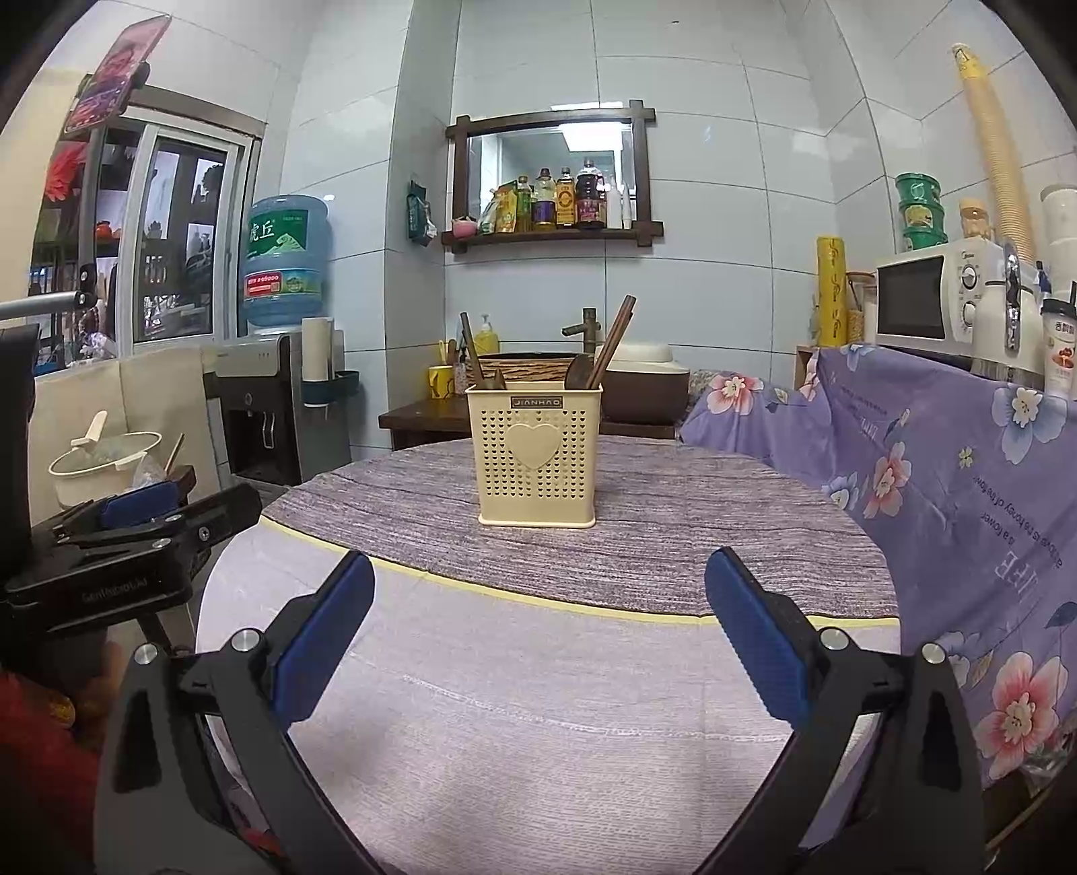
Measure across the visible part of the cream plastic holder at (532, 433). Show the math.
Real size ≈ 13.1 cm
Edges: (475, 452), (596, 455)
Size in pixels = sqrt((596 - 475)^2 + (455 - 452)^2) = 121 px
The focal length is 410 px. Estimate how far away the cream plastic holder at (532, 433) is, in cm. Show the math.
Distance = focal length * real size / size in pixels = 410 * 13.1 / 121 = 44.4 cm
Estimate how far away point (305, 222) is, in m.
0.930
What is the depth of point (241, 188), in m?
0.936
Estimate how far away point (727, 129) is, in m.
1.092
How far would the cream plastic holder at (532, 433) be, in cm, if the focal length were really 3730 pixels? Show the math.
Distance = focal length * real size / size in pixels = 3730 * 13.1 / 121 = 403.8 cm
